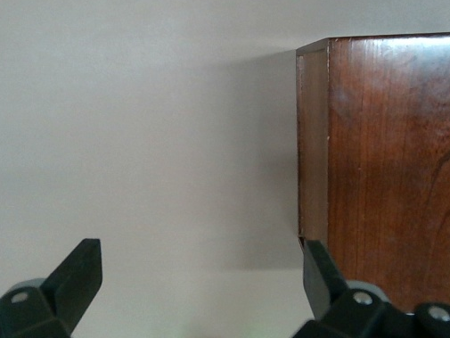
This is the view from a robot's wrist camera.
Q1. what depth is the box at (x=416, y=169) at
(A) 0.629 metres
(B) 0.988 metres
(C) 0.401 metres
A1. C

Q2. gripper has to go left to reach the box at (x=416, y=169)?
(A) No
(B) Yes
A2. A

